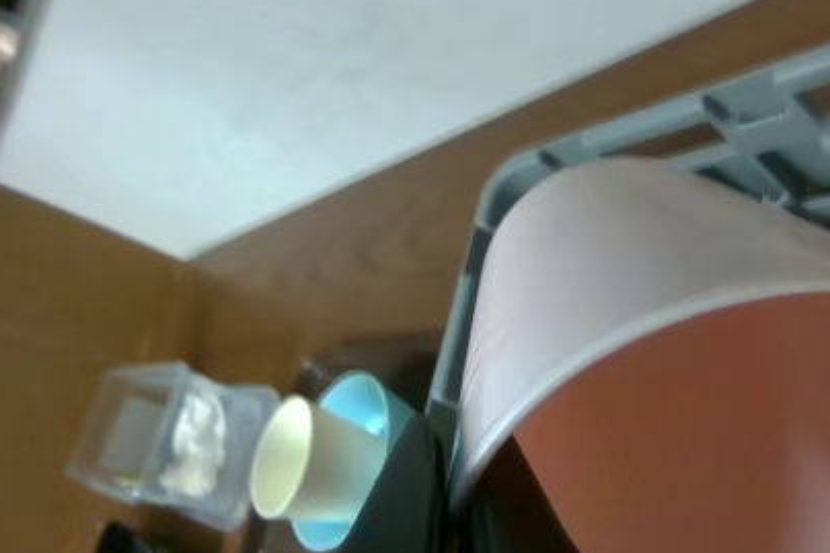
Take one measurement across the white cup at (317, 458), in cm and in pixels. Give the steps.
Physical size ≈ 6.7 cm
Opposite edges: (289, 516), (338, 417)
Size in pixels = √((338 - 289)² + (516 - 417)²) = 110 px
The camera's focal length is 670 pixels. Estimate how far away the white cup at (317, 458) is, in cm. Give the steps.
Distance = focal length × physical size / size in pixels = 670 × 6.7 / 110 = 40.8 cm
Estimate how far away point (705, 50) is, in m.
0.43
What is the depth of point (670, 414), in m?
0.12
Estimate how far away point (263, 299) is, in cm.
85.5
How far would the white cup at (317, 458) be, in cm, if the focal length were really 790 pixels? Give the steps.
Distance = focal length × physical size / size in pixels = 790 × 6.7 / 110 = 48.1 cm
